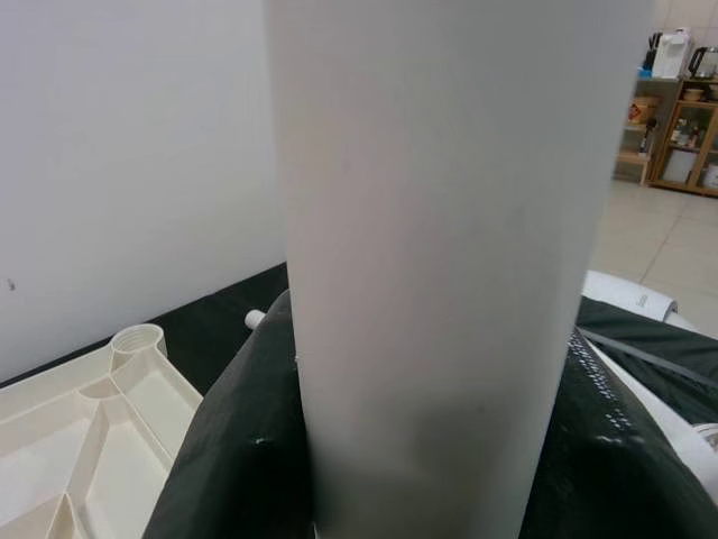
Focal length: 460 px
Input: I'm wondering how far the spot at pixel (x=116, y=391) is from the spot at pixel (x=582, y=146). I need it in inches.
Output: 19.3 in
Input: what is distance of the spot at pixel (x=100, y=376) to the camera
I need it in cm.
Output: 44.7 cm
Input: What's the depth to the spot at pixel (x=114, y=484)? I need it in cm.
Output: 36.2 cm
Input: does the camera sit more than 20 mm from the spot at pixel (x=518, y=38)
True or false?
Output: true
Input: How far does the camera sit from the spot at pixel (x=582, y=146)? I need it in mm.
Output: 52 mm
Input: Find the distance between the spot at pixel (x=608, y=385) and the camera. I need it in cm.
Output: 6.1 cm
